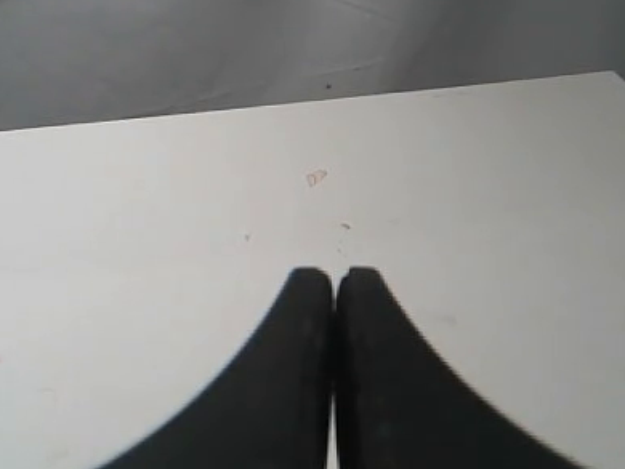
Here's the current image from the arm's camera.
Input: Work out how far the point at (212,0) is from the camera's viewpoint.
Options: 88.0 cm | 41.9 cm | 185.1 cm
Output: 88.0 cm
Input: I want to know how far the point at (140,375) is from the point at (616,290).
Options: 55.7 cm | 12.0 cm | 25.8 cm
Output: 25.8 cm
Input: Compared with the point at (616,290), is the point at (297,21) farther from the camera?
Options: Yes | No
Output: Yes
Input: Give me the depth of the point at (287,223).
Options: 51.8 cm | 32.7 cm | 81.9 cm
Output: 51.8 cm
Input: Which one's further back, the point at (140,375) or the point at (12,295)?
Options: the point at (140,375) | the point at (12,295)
Output: the point at (12,295)
